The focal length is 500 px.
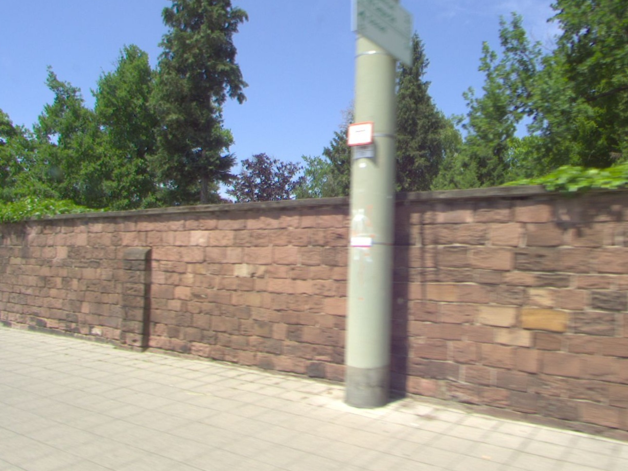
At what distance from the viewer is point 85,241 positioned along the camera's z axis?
338 inches

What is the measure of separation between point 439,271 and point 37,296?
7.82 m

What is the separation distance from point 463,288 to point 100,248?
6.07 m

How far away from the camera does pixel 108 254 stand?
8160mm

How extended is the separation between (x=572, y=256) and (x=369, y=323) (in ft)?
5.98

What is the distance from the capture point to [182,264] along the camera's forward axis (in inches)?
278

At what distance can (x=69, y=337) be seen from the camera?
28.0ft

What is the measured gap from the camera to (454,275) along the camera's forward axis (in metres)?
4.56

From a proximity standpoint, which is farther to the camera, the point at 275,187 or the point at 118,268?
the point at 275,187

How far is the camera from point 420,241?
15.7 ft

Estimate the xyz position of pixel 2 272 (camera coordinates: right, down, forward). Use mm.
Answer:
(-5985, 688, 10385)

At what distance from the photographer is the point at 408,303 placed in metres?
4.86

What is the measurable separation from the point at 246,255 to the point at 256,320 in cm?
77

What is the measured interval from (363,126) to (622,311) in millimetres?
2638

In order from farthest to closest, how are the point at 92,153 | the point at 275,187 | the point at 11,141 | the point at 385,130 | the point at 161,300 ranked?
the point at 275,187, the point at 11,141, the point at 92,153, the point at 161,300, the point at 385,130

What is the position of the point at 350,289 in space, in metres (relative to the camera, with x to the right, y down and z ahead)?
(0.40, 0.56, 5.30)

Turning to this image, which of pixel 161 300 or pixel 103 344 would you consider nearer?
pixel 161 300

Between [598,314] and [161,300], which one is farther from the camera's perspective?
[161,300]

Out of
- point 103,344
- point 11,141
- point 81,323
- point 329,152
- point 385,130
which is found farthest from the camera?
point 11,141

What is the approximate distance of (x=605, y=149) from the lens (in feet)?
90.5

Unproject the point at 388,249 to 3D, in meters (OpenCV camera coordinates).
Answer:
(0.69, 0.12, 4.59)

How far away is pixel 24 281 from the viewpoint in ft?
32.3

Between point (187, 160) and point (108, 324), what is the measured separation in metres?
8.81
